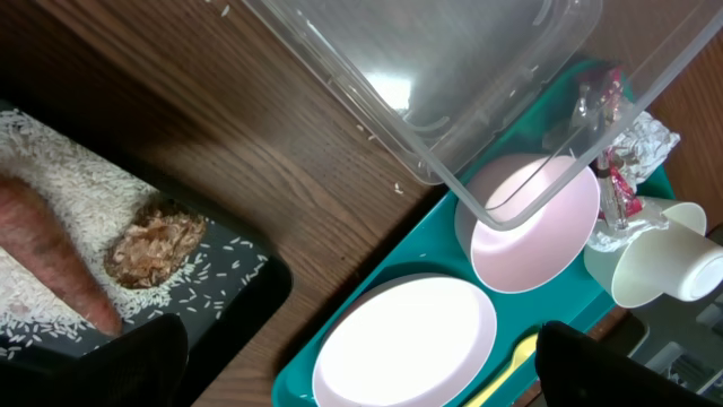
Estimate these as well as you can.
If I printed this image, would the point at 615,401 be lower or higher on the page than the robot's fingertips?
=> lower
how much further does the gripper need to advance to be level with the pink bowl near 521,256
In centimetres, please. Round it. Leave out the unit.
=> 21
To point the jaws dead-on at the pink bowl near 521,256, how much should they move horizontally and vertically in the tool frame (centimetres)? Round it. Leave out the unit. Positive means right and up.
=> 14, -12
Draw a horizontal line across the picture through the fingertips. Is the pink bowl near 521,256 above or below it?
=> above
